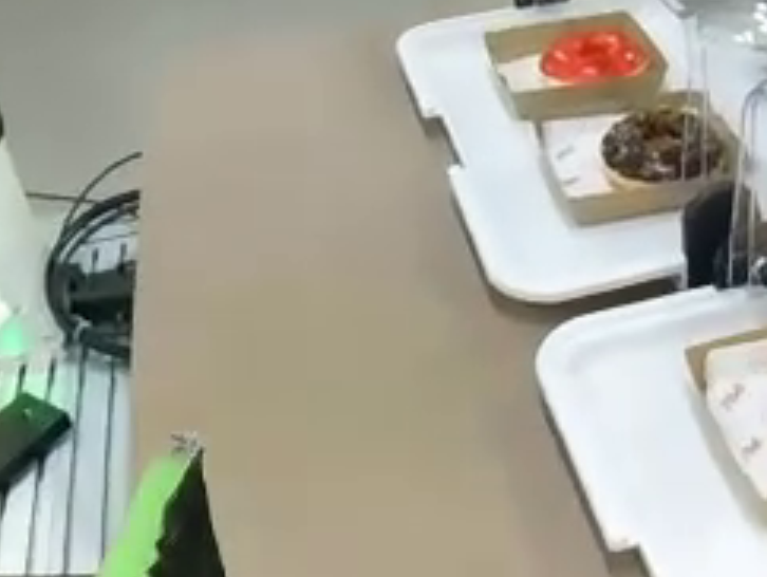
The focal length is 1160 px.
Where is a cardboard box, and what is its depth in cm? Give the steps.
Location: (518, 45)
Edges: (497, 78), (663, 54)
Apparent size = √((663 − 497)² + (78 − 54)²) = 168 px
Real size ≈ 14.4 cm
Distance from the camera = focal length × real size / apparent size = 1160 × 14.4 / 168 = 99.4 cm
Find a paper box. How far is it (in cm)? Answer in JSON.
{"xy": [736, 372], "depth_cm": 61.5}
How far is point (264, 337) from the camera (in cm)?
72.8
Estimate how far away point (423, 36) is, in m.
1.06
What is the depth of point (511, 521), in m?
0.56
